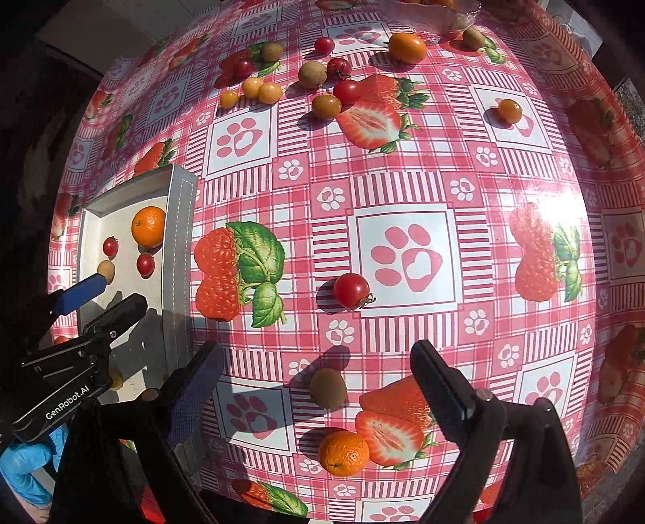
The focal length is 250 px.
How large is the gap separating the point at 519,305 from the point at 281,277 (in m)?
0.182

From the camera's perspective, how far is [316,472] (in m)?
0.167

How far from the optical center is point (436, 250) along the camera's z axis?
154 millimetres

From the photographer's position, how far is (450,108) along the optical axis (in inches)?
5.94

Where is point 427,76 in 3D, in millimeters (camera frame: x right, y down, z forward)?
(101, -181, 155)

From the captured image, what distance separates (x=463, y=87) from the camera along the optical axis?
0.146 meters

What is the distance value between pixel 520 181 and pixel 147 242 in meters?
0.322

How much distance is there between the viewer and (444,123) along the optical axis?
15.3 cm

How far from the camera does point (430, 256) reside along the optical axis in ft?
0.506

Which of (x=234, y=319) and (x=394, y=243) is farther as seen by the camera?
(x=234, y=319)

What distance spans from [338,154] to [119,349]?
0.324 meters

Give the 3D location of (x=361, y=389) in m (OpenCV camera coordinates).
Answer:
(0.033, 0.082, 0.163)

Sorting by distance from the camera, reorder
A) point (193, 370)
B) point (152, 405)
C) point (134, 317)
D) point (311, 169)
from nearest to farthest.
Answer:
point (152, 405)
point (193, 370)
point (134, 317)
point (311, 169)

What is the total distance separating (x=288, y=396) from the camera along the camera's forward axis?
0.575ft

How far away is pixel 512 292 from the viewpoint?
0.139 meters

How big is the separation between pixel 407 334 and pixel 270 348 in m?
0.100

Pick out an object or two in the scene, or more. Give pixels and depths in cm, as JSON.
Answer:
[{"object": "tray", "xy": [177, 226], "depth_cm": 18.0}, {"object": "small orange", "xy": [344, 452], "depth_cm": 13.6}, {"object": "brown longan", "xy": [327, 388], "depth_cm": 14.8}, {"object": "cherry tomato", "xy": [352, 291], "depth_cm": 15.0}]

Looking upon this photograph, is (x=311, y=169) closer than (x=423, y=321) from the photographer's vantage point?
No
